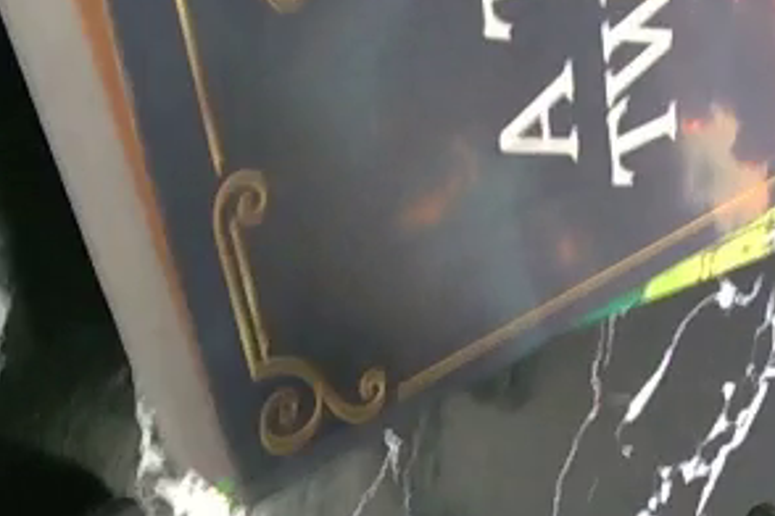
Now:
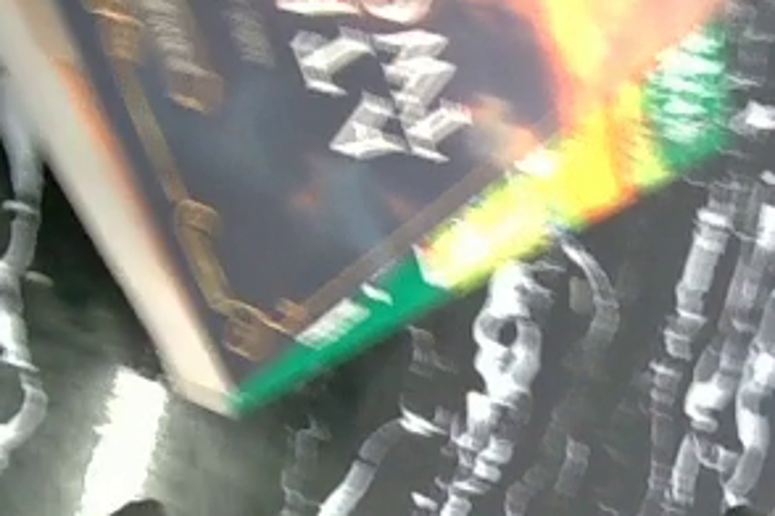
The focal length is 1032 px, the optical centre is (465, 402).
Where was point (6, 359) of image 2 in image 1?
hidden
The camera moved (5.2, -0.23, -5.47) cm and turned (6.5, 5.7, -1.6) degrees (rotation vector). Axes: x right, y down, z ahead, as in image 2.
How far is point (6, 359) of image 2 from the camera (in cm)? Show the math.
In image 1: hidden, so can't triangulate
Depth by eye: about 20.9 cm
